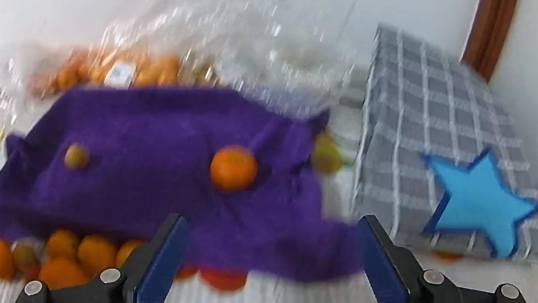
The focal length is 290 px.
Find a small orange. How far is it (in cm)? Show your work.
Position in the image: (233, 166)
Edges: (210, 168), (257, 168)
Size in pixels = 257 − 210 = 47 px
Actual size ≈ 4.2 cm
Depth = focal length × actual size / size in pixels = 290 × 4.2 / 47 = 25.9 cm
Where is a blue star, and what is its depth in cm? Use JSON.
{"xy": [476, 202], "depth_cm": 23.4}
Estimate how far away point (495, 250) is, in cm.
19.3
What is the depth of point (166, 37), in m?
0.41
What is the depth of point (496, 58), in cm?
42.1
